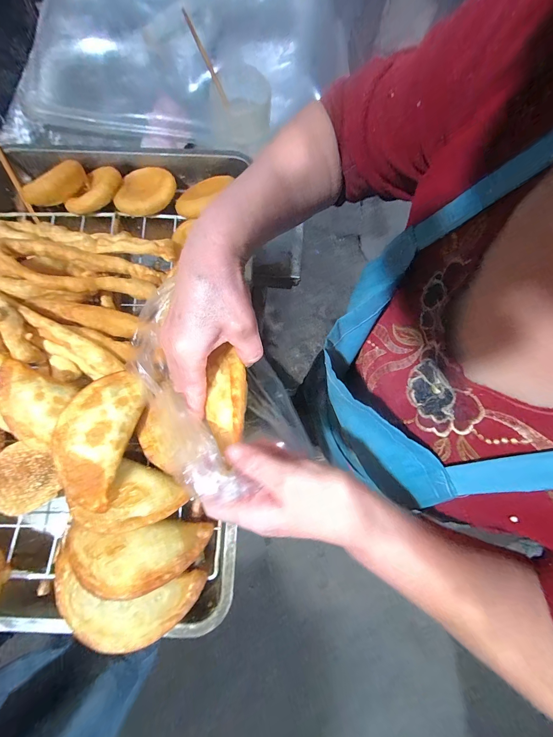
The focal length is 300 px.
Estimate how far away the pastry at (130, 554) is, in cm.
29.3
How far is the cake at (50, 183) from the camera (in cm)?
41.1
